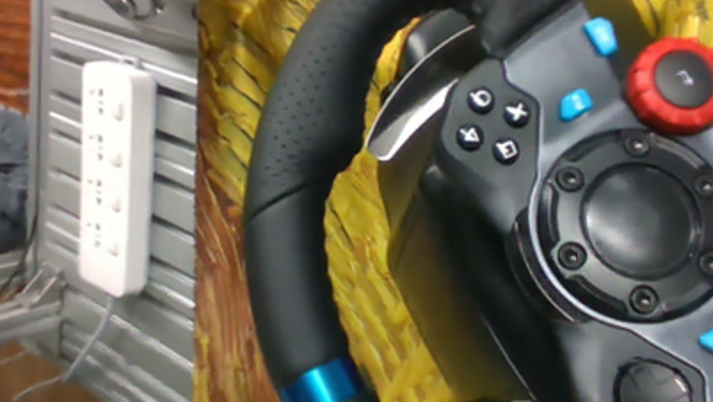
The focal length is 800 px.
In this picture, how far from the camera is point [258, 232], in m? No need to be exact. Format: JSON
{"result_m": 0.27}
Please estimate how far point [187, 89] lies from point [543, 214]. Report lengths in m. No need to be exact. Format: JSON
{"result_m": 0.45}
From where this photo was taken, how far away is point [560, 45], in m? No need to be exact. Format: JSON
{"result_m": 0.29}
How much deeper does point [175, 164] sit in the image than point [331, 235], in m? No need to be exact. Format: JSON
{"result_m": 0.09}
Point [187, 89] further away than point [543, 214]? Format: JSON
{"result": true}
